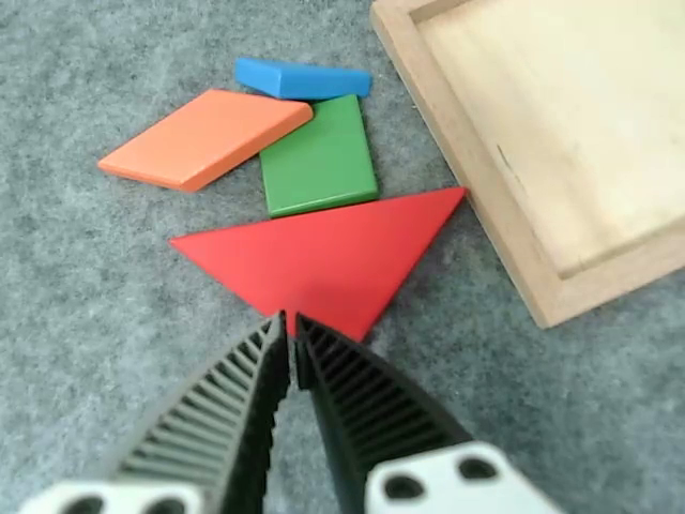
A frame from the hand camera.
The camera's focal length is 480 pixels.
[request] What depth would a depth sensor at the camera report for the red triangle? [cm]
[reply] ~15.0 centimeters
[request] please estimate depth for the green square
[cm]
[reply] ~16.0 centimeters
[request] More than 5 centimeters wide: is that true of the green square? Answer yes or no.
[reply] No
